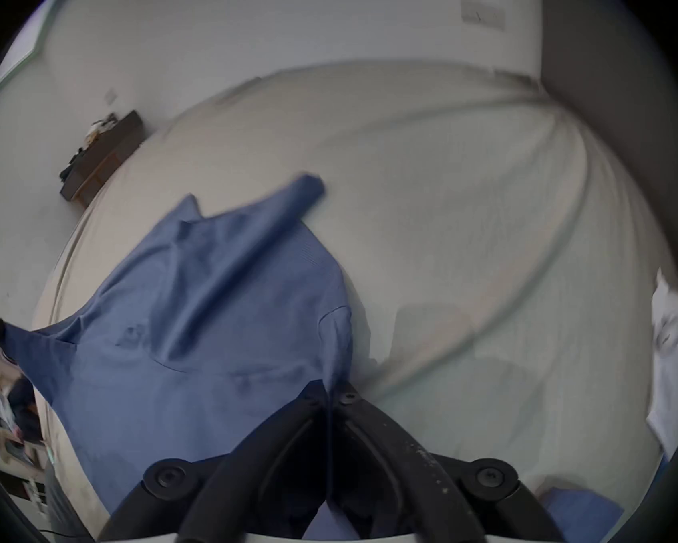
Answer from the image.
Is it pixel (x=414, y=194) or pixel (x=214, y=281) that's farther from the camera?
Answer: Pixel (x=414, y=194).
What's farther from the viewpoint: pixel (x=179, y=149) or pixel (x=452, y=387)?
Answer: Pixel (x=179, y=149).
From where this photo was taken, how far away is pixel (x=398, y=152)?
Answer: 27 cm.
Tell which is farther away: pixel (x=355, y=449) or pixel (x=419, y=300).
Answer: Pixel (x=419, y=300).
